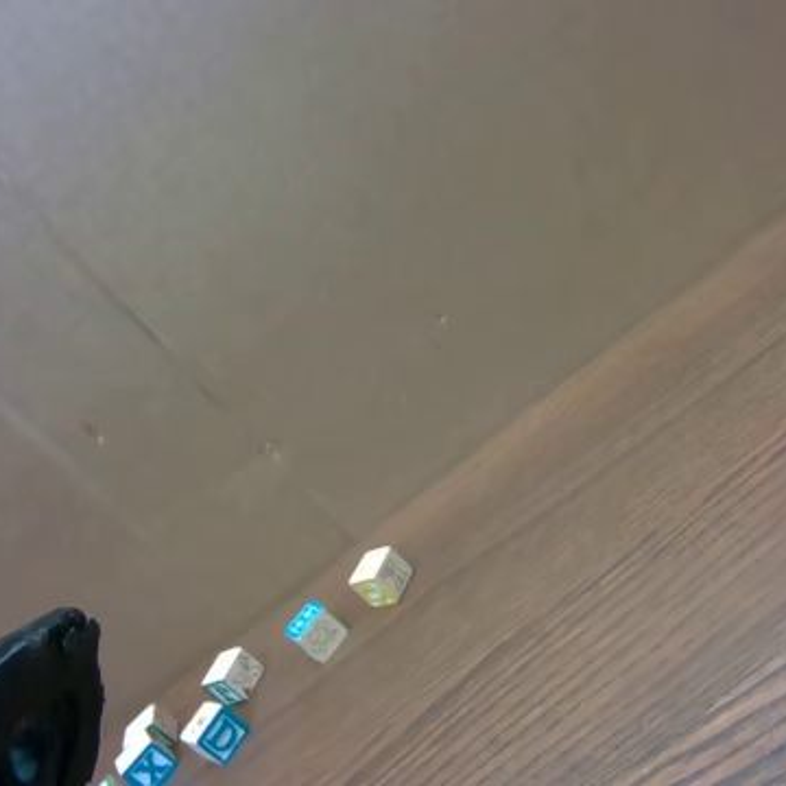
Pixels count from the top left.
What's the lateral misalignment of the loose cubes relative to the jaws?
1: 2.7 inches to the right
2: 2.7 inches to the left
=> 2
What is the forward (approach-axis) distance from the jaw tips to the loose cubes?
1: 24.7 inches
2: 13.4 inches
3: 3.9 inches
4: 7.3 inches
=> 2
